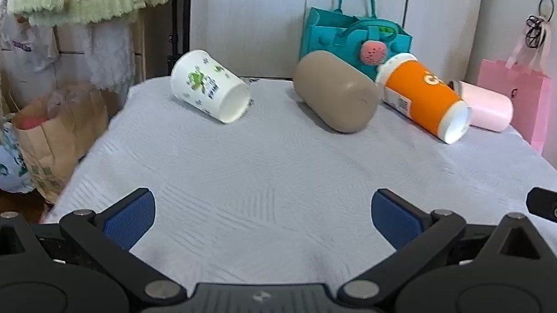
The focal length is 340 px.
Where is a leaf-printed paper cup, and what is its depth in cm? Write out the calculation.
Location: (203, 83)
Endpoints: (176, 63), (243, 113)
Apparent size = sqrt((243 - 176)^2 + (113 - 63)^2) = 84 px
Physical size ≈ 9.9 cm
Distance from the camera = focal length * physical size / apparent size = 340 * 9.9 / 84 = 40.1 cm
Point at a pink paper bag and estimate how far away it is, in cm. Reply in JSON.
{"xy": [526, 83], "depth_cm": 74.5}
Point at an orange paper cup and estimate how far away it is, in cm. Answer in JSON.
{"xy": [407, 85], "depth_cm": 42.2}
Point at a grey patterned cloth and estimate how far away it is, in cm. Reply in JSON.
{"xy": [264, 197], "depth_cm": 27.6}
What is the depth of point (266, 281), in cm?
19.7
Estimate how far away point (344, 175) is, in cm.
31.3
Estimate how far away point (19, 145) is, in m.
0.797
